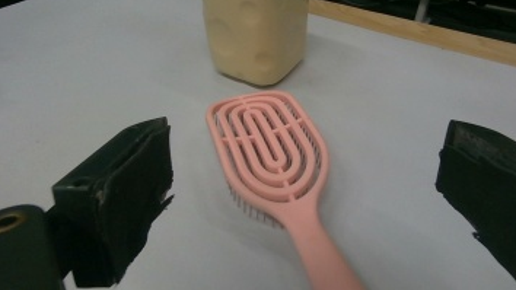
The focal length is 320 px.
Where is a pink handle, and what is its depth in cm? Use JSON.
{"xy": [333, 279], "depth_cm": 16.0}
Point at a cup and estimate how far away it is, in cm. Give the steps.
Location: (260, 45)
Opposite edges: (204, 15), (306, 15)
Size in pixels = 306 − 204 = 102 px
Physical size ≈ 9.6 cm
Depth = focal length × physical size ÷ size in pixels = 320 × 9.6 ÷ 102 = 30.1 cm
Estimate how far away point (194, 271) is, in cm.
19.0
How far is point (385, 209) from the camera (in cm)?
21.7
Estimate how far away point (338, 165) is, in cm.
24.6
